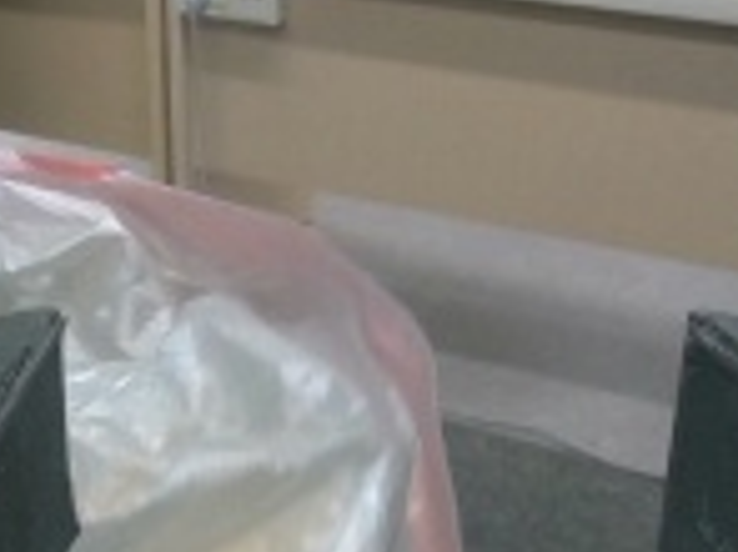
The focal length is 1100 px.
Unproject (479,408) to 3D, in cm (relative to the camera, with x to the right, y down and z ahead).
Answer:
(17.3, 21.6, 178.1)

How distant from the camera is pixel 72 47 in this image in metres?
1.733

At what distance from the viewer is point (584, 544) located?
1.517 metres

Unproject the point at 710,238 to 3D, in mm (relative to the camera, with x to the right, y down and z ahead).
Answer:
(469, -51, 1567)

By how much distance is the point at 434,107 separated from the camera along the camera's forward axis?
1604mm

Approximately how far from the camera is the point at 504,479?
1629 millimetres

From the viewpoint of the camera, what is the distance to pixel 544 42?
1.511m

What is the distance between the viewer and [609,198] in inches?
62.41

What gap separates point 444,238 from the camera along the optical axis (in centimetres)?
231.9

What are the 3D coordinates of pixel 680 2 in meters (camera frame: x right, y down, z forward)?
(0.385, -0.342, 1.420)

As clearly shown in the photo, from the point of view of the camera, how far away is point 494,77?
155.4 cm

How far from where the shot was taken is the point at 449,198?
1666 millimetres
